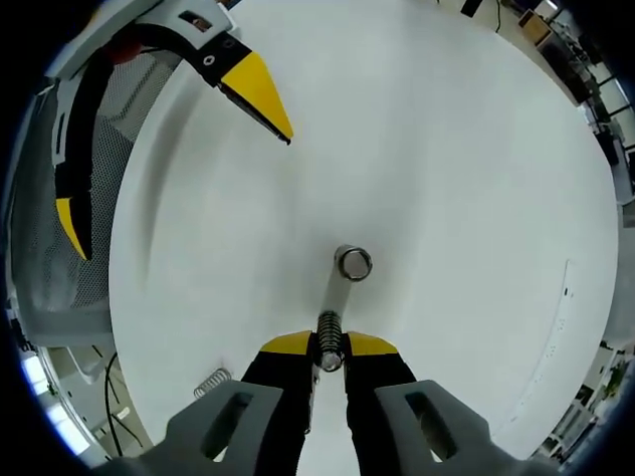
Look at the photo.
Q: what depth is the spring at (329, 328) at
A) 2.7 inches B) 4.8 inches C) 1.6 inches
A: B) 4.8 inches
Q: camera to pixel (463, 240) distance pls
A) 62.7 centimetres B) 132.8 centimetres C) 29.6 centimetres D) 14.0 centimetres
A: D) 14.0 centimetres
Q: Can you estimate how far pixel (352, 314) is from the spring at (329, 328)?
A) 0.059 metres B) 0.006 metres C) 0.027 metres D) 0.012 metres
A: C) 0.027 metres
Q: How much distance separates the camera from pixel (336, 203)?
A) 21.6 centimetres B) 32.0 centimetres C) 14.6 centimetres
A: C) 14.6 centimetres
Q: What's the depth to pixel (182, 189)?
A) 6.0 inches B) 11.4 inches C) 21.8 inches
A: A) 6.0 inches
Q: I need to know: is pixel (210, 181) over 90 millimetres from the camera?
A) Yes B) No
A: A) Yes
